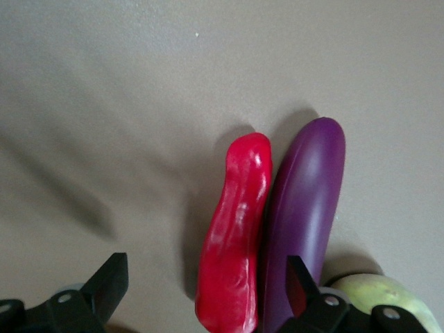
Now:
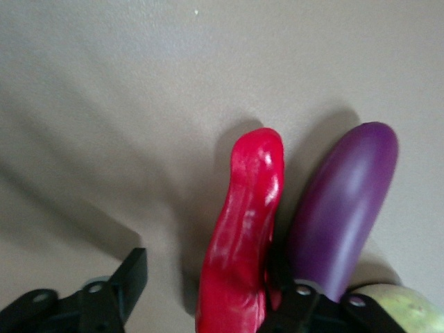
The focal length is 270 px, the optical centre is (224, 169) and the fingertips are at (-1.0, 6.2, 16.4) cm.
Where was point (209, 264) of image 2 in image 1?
[206, 250]
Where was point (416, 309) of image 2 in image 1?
[391, 293]
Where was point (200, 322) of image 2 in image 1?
[199, 303]
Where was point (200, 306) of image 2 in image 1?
[199, 288]
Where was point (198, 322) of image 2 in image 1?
[198, 303]
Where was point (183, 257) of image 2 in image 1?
[184, 245]
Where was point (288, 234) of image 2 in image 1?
[267, 222]
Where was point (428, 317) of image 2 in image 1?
[400, 300]
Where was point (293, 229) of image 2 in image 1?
[270, 218]
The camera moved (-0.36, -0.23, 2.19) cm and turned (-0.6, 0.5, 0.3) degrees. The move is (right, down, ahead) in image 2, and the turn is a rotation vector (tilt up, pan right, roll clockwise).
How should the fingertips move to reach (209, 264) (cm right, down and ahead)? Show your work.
Match in image 1: (206, 250)
Lens distortion: small
Without the rotation = (206, 250) rotated by (0.6, -0.5, -0.3) degrees = (204, 247)
Shift in y = 247 − 264 = -17 px
Pixels from centre = 247 − 169 = 78 px
Depth = (focal length × move down − pixels from centre × move ahead) ÷ shift = (270 × (-0.23) − 78 × 2.19) ÷ (-17) = (-62.1 − 170.82) ÷ (-17) = -232.92 ÷ (-17) = 13.7 cm
Right of the camera = (x − centre x) × depth ÷ focal length = (209 − 224) × 13.7 ÷ 270 = -0.8 cm
Down from the camera = (y − centre y) × depth ÷ focal length = (264 − 169) × 13.7 ÷ 270 = 4.8 cm
Offset = (right, down, depth) − fingertips = (-0.8, 4.8, 13.7) − (-1.0, 6.2, 16.4) = (0.2, -1.4, -2.7) cm
Between the fingers? maybe
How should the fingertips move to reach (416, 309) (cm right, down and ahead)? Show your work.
Match in image 1: (391, 293)
Lens distortion: small
Without the rotation = (391, 293) rotated by (0.6, -0.5, -0.3) degrees = (388, 288)
Shift in x = 388 − 416 = -28 px
Pixels from centre = 388 − 224 = 164 px
Depth = (focal length × move right − pixels from centre × move ahead) ÷ shift = (270 × (-0.36) − 164 × 2.19) ÷ (-28) = (-97.2 − 359.16) ÷ (-28) = -456.36 ÷ (-28) = 16.3 cm
Right of the camera = (x − centre x) × depth ÷ focal length = (416 − 224) × 16.3 ÷ 270 = 11.6 cm
Down from the camera = (y − centre y) × depth ÷ focal length = (309 − 169) × 16.3 ÷ 270 = 8.5 cm
Offset = (right, down, depth) − fingertips = (11.6, 8.5, 16.3) − (-1.0, 6.2, 16.4) = (12.6, 2.3, -0.1) cm
Between the fingers? no
